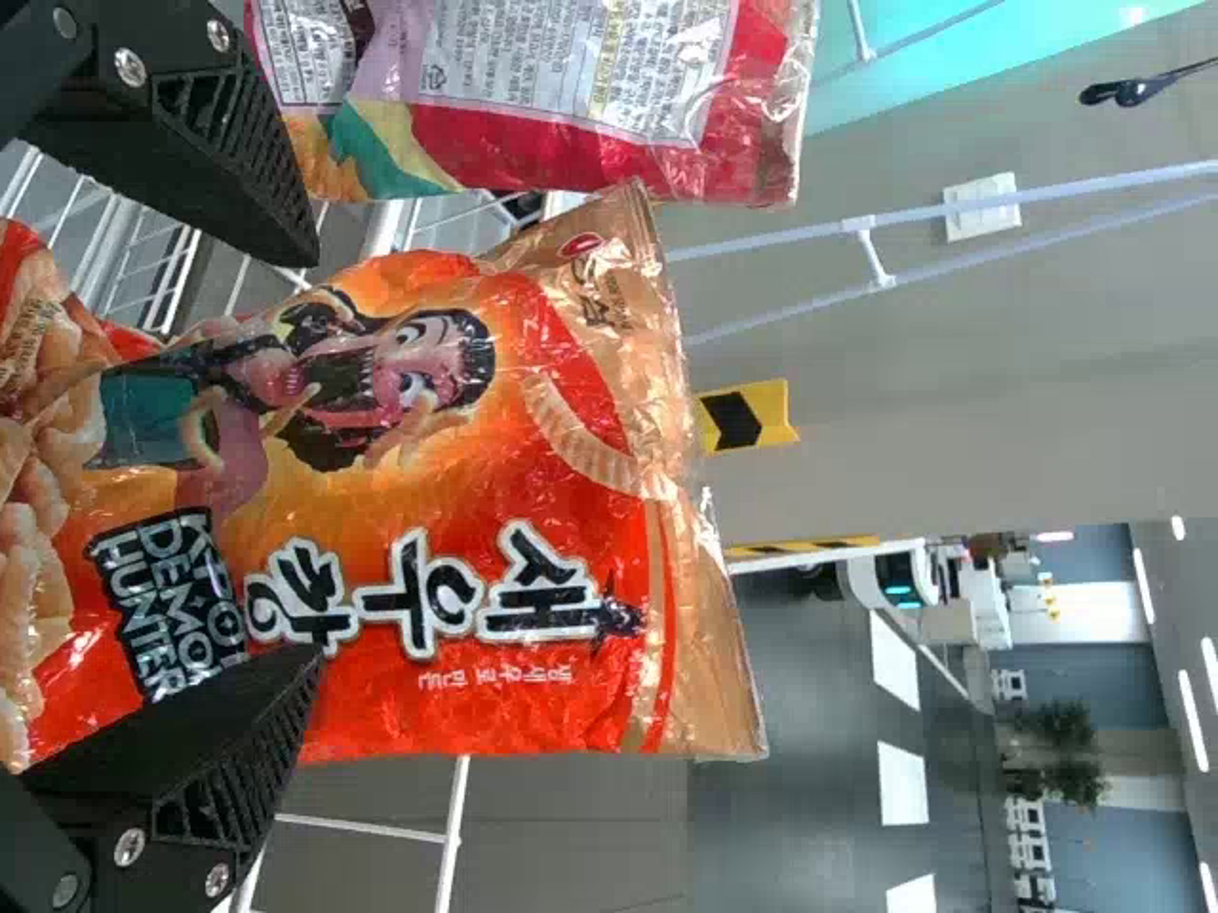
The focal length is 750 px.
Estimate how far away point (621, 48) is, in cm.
24.0
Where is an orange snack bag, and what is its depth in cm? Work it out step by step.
Pixel: (412, 470)
Opposite edges: (76, 479), (685, 471)
Apparent span = √((685 - 76)² + (479 - 471)²) = 609 px
Physical span ≈ 14.7 cm
Depth = focal length · physical span / apparent span = 750 · 14.7 / 609 = 18.1 cm
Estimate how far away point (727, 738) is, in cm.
18.5
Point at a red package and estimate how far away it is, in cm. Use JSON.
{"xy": [408, 96], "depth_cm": 26.0}
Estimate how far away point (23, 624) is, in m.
0.171
